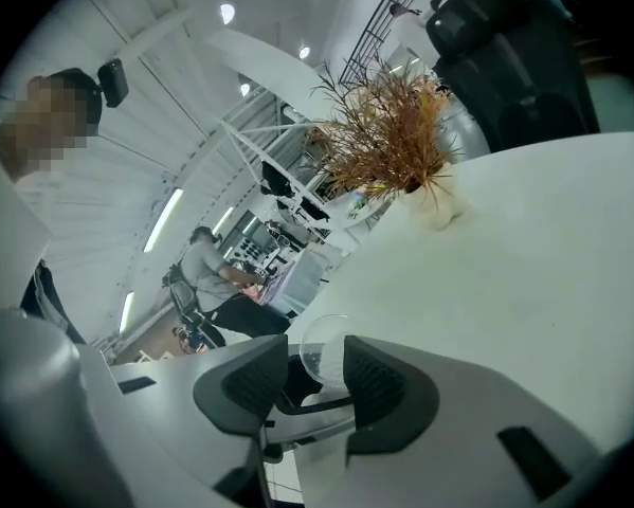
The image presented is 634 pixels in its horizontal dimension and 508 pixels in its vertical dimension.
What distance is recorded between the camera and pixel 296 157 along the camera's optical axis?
1721 mm

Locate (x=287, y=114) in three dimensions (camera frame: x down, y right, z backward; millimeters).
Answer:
(-1152, -250, -1082)

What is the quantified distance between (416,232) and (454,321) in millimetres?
180

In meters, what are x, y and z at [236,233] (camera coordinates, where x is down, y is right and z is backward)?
(-0.704, -2.723, -5.112)

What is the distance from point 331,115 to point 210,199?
364.3cm

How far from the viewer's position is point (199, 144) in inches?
71.75

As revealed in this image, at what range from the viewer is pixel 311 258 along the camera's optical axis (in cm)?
147.0

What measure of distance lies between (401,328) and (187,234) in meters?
4.749

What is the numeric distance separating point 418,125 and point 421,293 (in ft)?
0.650

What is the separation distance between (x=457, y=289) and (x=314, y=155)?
6.038 m

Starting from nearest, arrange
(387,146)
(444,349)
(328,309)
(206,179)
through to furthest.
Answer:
(444,349) < (387,146) < (328,309) < (206,179)

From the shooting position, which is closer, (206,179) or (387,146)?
(387,146)

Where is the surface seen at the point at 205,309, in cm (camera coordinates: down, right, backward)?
(36.4, -73.7, -91.3)

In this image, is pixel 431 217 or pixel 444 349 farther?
pixel 431 217

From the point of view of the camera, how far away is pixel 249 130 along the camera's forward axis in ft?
3.145

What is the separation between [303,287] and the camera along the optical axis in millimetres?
1230

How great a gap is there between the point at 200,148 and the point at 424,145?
9.721ft

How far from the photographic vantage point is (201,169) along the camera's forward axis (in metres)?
2.355

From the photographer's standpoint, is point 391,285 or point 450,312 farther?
point 391,285

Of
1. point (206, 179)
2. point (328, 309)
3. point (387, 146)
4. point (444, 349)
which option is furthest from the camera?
point (206, 179)

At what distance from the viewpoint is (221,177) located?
3107mm

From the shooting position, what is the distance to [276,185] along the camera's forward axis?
1281 mm

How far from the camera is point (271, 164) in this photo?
1049 millimetres
